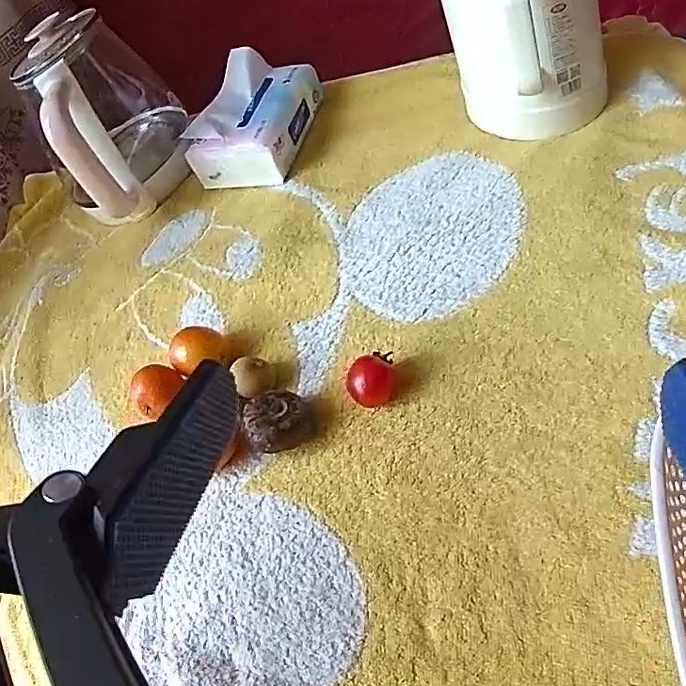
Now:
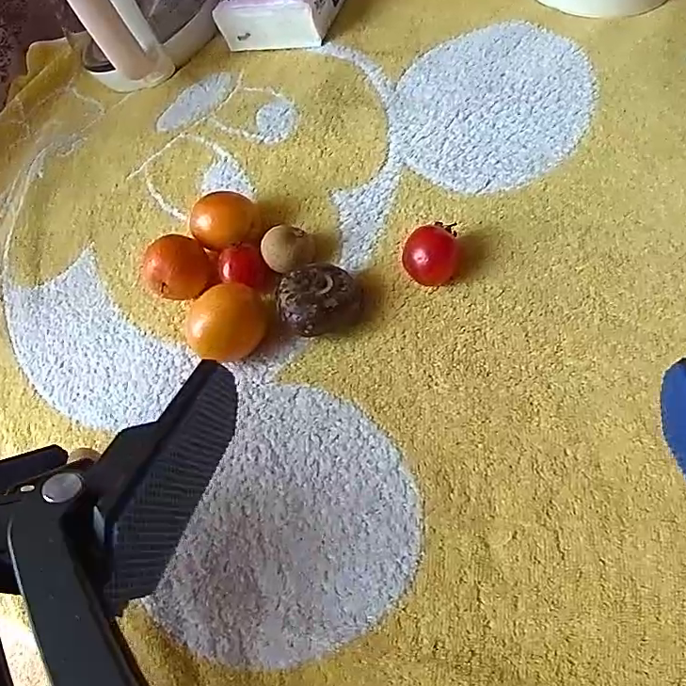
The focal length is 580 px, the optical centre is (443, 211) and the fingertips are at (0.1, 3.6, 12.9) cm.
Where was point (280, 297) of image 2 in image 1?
[244, 420]
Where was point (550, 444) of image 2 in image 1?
[474, 541]
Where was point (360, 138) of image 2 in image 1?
[315, 274]
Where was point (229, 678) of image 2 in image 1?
out of view
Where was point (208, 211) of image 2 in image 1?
[184, 343]
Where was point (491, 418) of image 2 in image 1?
[423, 520]
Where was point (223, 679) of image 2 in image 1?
out of view
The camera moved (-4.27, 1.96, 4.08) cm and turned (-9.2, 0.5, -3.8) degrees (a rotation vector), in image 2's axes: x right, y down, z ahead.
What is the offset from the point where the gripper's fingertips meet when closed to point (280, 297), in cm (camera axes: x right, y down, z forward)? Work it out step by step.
Same point in image 1: (244, 420)
Lens distortion: too large to triangulate
Depth ~ 27.7 cm
Right of the camera ~ -8.0 cm
Down from the camera ~ 4.3 cm
Offset = (right, down, depth) - fingertips = (-8.0, 4.3, 27.7) - (0.1, 3.6, 12.9) = (-8.1, 0.7, 14.8) cm
Between the fingers? no
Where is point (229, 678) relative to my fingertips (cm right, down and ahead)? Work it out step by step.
Same point in image 1: out of view, so can't triangulate
Depth ~ 17.8 cm
Right of the camera ~ -9.4 cm
Down from the camera ~ 20.4 cm
Offset = (right, down, depth) - fingertips = (-9.4, 20.4, 17.8) - (0.1, 3.6, 12.9) = (-9.5, 16.8, 4.9) cm
Between the fingers? no
